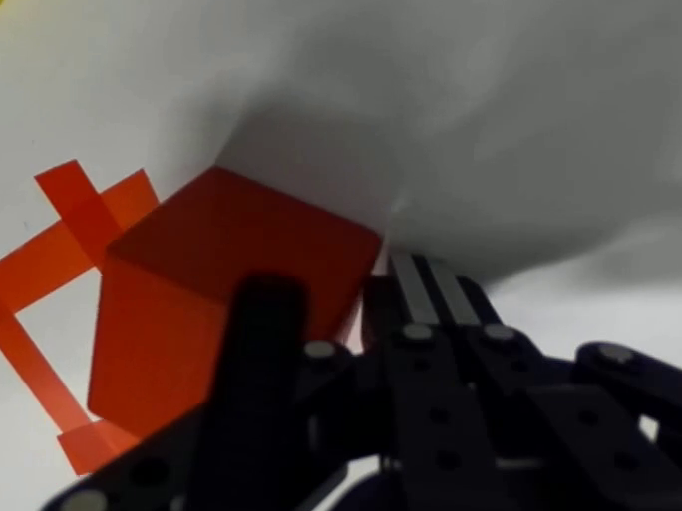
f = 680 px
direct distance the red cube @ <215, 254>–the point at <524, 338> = 7 centimetres
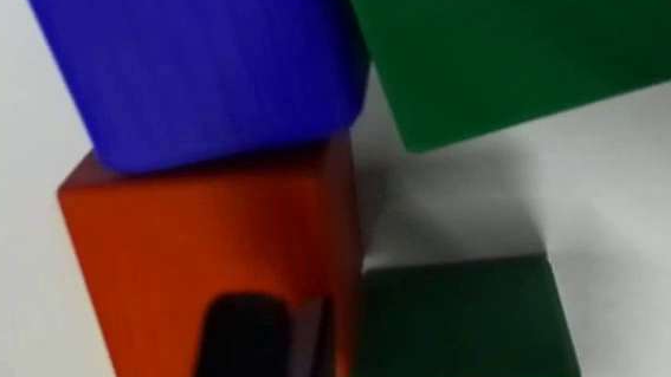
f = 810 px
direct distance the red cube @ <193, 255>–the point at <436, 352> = 6 centimetres
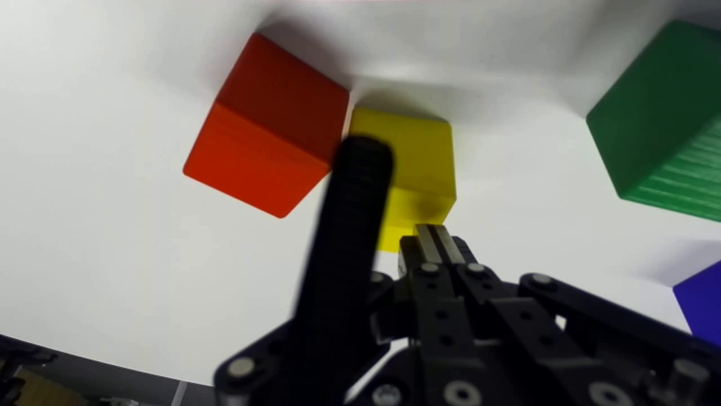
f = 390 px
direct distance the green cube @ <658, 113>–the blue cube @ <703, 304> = 20 centimetres
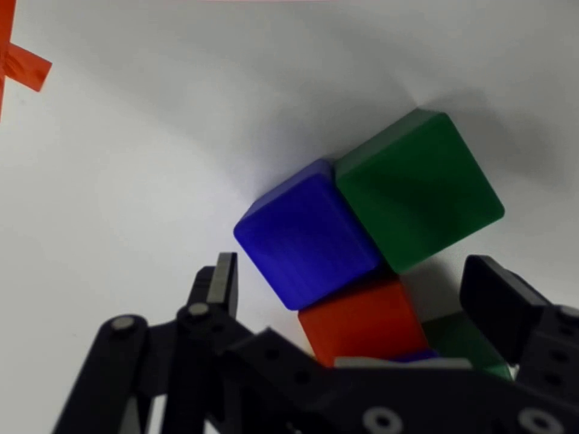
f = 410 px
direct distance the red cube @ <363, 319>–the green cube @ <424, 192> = 6 centimetres
